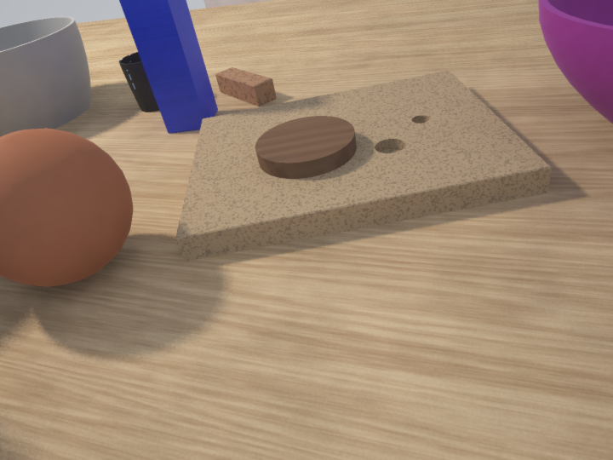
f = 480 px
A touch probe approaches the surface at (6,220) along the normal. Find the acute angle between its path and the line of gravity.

64°.

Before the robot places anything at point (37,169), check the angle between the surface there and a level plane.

38°.

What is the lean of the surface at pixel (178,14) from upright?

0°.

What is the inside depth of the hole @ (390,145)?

0.006 m.

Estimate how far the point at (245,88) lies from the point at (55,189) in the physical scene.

0.202 m.

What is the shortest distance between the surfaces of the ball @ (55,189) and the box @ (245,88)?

0.146 m.

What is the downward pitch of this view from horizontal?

36°.

